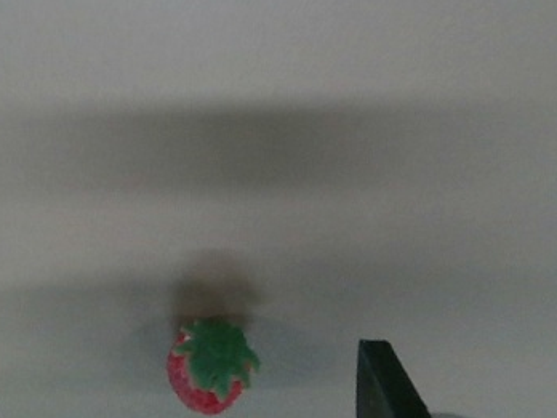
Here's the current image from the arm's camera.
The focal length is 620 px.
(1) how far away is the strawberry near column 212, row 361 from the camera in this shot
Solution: 20.9 centimeters.
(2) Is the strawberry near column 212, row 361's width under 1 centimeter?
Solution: No.
